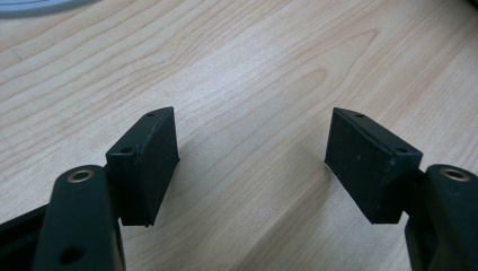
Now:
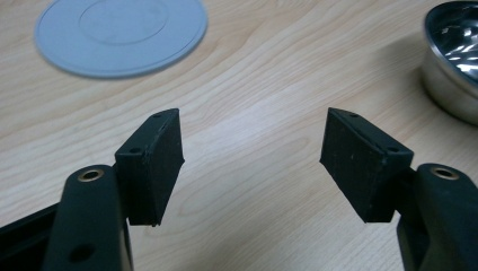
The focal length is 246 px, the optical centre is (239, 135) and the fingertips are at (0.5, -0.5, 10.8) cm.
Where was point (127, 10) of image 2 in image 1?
out of view
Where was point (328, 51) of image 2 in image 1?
out of view
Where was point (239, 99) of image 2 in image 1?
[221, 28]
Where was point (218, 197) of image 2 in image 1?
[210, 165]
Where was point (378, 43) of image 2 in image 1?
out of view
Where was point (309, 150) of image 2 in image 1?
[329, 86]
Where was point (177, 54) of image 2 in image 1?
out of view
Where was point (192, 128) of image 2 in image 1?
[158, 72]
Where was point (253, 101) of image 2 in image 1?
[240, 28]
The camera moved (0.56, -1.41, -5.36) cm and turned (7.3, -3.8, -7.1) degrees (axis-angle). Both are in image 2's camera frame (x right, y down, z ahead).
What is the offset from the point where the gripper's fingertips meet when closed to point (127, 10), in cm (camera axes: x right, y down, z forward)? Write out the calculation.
In image 1: out of view, so can't triangulate
Depth ≈ 24.7 cm
Right of the camera ≈ -11.3 cm
Down from the camera ≈ -12.7 cm
Offset = (right, down, depth) − fingertips = (-11.3, -12.7, 24.7) − (0.5, -0.5, 10.8) = (-11.8, -12.2, 13.9) cm
If I closed now, would that point be between the fingertips? no
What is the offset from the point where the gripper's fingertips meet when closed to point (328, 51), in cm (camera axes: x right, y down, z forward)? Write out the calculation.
In image 1: out of view, so can't triangulate
Depth ≈ 24.0 cm
Right of the camera ≈ 8.8 cm
Down from the camera ≈ -8.3 cm
Offset = (right, down, depth) − fingertips = (8.8, -8.3, 24.0) − (0.5, -0.5, 10.8) = (8.3, -7.8, 13.2) cm
If I closed now, would that point be between the fingertips? no
